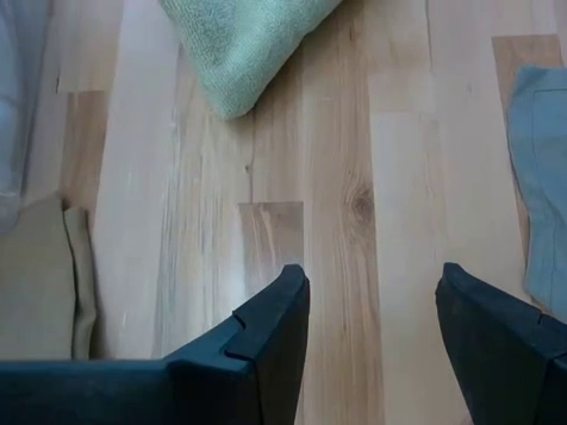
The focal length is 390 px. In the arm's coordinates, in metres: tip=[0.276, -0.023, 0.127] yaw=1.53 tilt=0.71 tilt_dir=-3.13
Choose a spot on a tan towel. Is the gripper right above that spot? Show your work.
Tan towel: pixel (24, 313)
Going straight down, the gripper lands at: (364, 325)
Gap right in the picture ~ -0.188 m
Gap up in the picture ~ 0.004 m
Picture right, in the arm's axes = (cos(yaw), sin(yaw)) = (cos(1.53), sin(1.53)) = (0.041, 0.999)
Picture up, in the arm's axes = (-sin(yaw), cos(yaw)) = (-0.999, 0.041)
Move = gap right * picture right + gap up * picture up = -0.188 * (0.041, 0.999) + 0.004 * (-0.999, 0.041) = (-0.012, -0.188) m
Goal = tip + move = (0.276, -0.023) + (-0.012, -0.188) = (0.264, -0.211) m
Length of the move = sqrt((-0.012)**2 + (-0.188)**2) = 0.188 m
Lined up (within 0.02 m)? 0.188 >= 0.02, so no
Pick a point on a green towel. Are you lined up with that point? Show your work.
Green towel: pixel (241, 35)
Going straight down, the gripper lands at: (364, 325)
Gap right in the picture ~ -0.071 m
Gap up in the picture ~ 0.166 m
Picture right, in the arm's axes = (cos(yaw), sin(yaw)) = (cos(1.53), sin(1.53)) = (0.041, 0.999)
Picture up, in the arm's axes = (-sin(yaw), cos(yaw)) = (-0.999, 0.041)
Move = gap right * picture right + gap up * picture up = -0.071 * (0.041, 0.999) + 0.166 * (-0.999, 0.041) = (-0.169, -0.064) m
Goal = tip + move = (0.276, -0.023) + (-0.169, -0.064) = (0.107, -0.087) m
Length of the move = sqrt((-0.169)**2 + (-0.064)**2) = 0.181 m
Lined up (within 0.02 m)? 0.181 >= 0.02, so no
